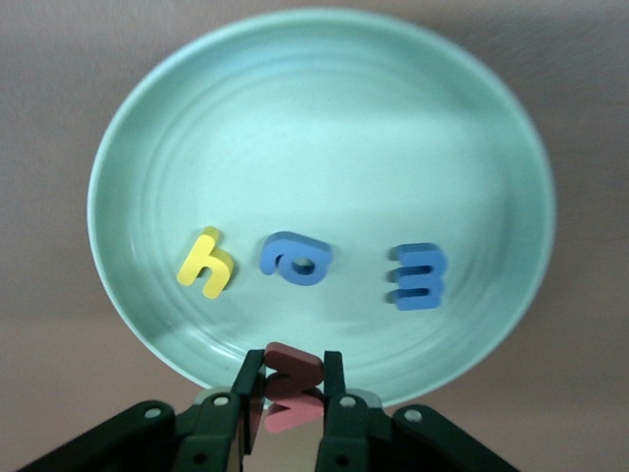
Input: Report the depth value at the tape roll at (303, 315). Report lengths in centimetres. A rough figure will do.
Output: The camera can't see the tape roll from here.
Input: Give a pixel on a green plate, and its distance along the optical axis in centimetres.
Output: (178, 118), 16 cm
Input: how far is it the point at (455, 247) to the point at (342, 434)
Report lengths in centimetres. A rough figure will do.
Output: 12 cm
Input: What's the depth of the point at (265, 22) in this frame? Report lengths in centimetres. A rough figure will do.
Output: 12 cm
